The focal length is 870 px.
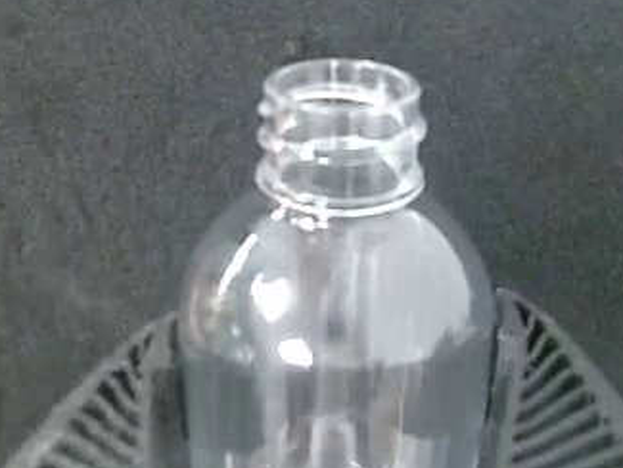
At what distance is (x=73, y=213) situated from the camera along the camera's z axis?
0.780 feet

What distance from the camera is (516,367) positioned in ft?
0.38

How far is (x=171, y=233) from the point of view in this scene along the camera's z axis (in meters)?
0.23

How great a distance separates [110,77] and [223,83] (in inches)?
1.27

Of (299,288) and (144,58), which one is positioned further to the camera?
(144,58)

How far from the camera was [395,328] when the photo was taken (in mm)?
113

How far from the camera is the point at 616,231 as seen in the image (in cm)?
22.0

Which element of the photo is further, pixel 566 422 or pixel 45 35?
pixel 45 35

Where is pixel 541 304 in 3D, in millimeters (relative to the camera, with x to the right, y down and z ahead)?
(58, 18, 217)

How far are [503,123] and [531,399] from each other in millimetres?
136

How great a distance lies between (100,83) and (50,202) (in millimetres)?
37

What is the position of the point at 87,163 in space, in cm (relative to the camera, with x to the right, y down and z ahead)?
(-6.1, -1.9, 24.2)

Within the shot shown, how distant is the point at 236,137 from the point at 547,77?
87 mm

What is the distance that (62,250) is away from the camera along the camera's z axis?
235mm

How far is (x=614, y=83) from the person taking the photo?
23.2 centimetres

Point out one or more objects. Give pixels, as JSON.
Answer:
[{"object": "clear open-necked bottle", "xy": [332, 409]}]

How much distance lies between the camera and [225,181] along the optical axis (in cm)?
23.6
